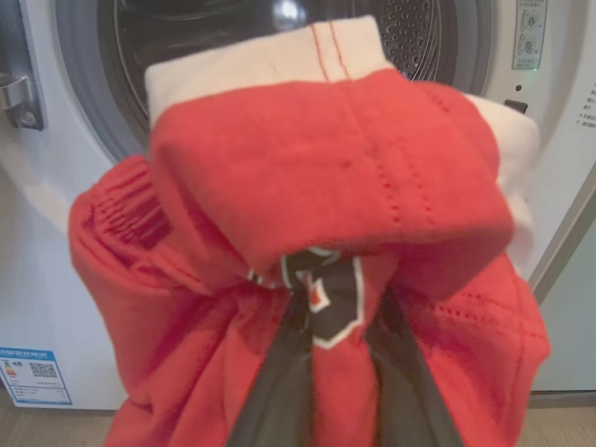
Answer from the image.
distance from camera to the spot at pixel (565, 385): 57.5 cm
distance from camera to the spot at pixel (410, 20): 30.1 cm
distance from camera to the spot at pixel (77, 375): 51.9 cm
